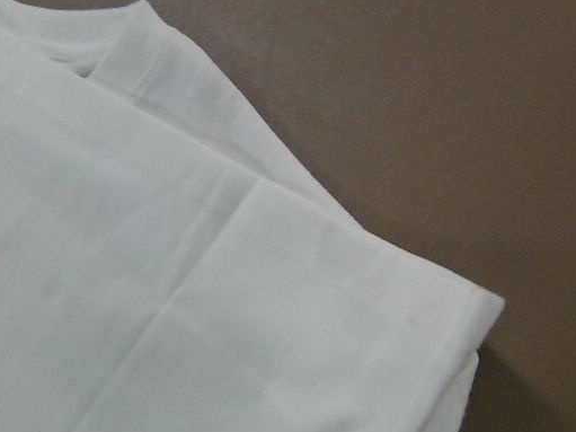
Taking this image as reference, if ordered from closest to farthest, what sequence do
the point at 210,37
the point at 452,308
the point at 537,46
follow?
the point at 452,308 → the point at 537,46 → the point at 210,37

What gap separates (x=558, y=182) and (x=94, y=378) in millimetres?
188

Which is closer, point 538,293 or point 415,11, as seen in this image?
point 538,293

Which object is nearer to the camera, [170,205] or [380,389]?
[380,389]

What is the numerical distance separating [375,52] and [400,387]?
131mm

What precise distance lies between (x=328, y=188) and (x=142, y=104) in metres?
0.091

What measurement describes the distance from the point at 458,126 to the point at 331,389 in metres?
0.108

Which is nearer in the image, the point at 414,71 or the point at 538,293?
the point at 538,293

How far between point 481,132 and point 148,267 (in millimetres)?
140

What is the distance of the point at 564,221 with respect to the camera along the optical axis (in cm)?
17.9

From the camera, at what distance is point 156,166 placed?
0.218 meters

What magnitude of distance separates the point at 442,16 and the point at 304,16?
0.190 feet

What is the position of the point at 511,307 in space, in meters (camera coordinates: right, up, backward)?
(0.077, -0.031, -0.176)

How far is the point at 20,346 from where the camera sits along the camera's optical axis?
0.707 ft

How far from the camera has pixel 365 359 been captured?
178 mm

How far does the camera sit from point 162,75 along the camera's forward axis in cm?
23.0

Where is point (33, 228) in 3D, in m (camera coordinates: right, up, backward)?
(-0.108, -0.005, -0.226)

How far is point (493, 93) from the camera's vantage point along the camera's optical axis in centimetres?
19.6

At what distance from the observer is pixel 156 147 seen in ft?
0.723

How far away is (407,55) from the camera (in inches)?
8.21

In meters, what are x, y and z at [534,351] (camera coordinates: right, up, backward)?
(0.083, -0.045, -0.171)

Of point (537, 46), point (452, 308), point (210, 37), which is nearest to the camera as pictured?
point (452, 308)

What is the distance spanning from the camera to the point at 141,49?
0.234 metres
